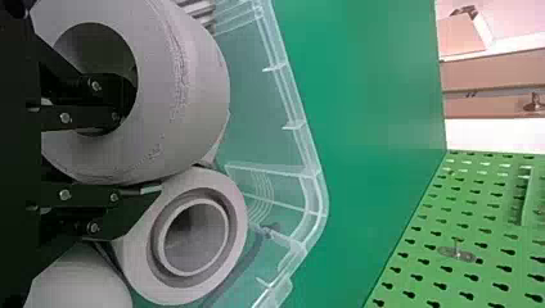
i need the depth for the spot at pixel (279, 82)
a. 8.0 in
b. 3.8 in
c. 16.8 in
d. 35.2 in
a.
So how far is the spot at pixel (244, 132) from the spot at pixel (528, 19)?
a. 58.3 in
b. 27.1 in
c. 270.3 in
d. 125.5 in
d.
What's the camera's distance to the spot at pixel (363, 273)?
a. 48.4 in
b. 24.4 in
b.
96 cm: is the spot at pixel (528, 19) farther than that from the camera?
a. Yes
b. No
a.
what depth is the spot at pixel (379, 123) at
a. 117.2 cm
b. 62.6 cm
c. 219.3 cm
b.
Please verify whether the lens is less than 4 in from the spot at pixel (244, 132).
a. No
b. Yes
a.
